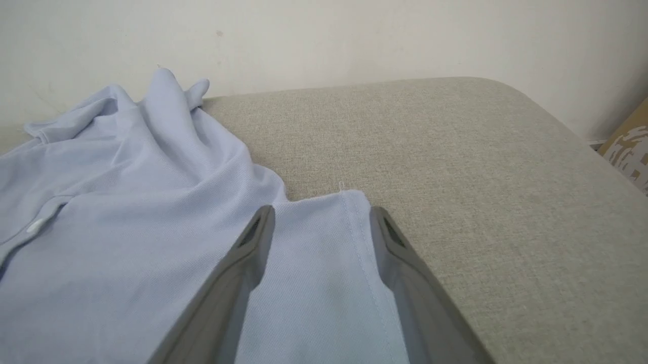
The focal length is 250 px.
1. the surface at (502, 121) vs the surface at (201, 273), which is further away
surface at (502, 121)
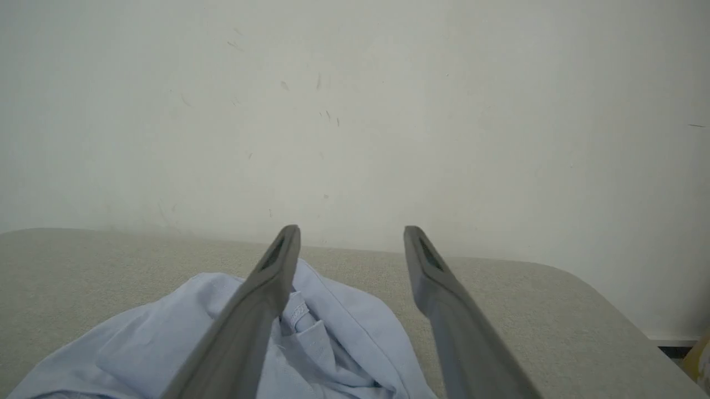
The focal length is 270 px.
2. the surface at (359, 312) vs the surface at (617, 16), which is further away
surface at (617, 16)
